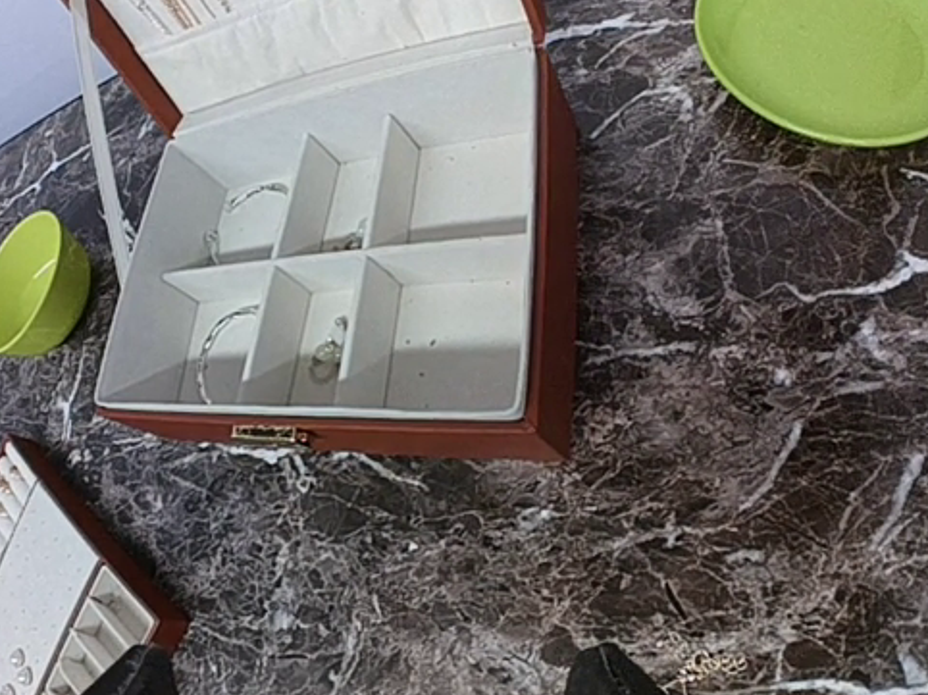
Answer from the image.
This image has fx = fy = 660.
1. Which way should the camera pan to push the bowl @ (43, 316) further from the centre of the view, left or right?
right
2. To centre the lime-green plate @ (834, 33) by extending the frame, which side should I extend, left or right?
right
